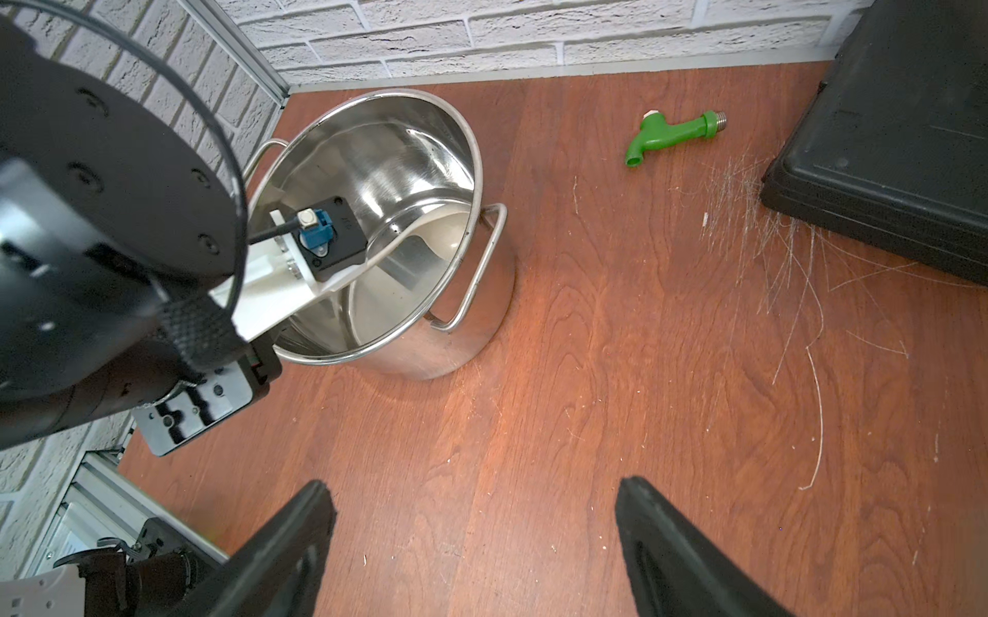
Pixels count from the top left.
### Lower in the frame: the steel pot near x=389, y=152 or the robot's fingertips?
The robot's fingertips are lower in the frame.

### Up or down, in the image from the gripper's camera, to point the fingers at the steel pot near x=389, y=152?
It's up.

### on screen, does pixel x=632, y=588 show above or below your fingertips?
In the camera image, pixel x=632, y=588 is below the fingertips.

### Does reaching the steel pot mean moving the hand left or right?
Left, that's it.

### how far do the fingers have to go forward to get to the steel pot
About 403 millimeters.

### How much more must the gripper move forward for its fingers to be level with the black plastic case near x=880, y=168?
246 millimeters in the pointing direction.

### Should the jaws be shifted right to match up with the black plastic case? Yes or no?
Yes.

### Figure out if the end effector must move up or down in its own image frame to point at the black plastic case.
Camera frame says up.

